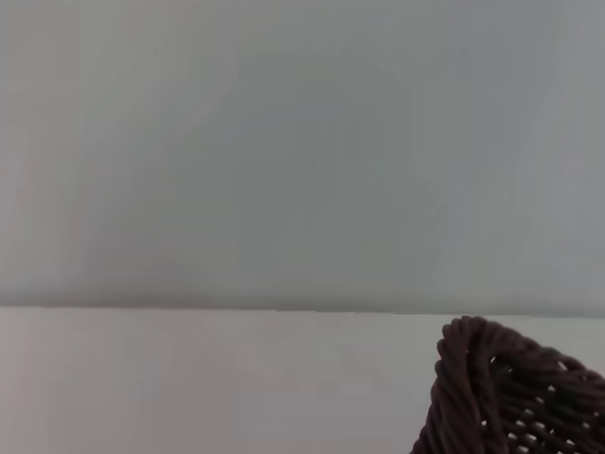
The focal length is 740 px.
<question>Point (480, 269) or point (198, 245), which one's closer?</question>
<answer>point (198, 245)</answer>
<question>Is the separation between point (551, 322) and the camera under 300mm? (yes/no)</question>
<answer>no</answer>
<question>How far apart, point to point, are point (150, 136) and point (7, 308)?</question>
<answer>~132mm</answer>
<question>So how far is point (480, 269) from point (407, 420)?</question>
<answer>~194mm</answer>
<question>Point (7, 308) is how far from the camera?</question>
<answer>~443mm</answer>
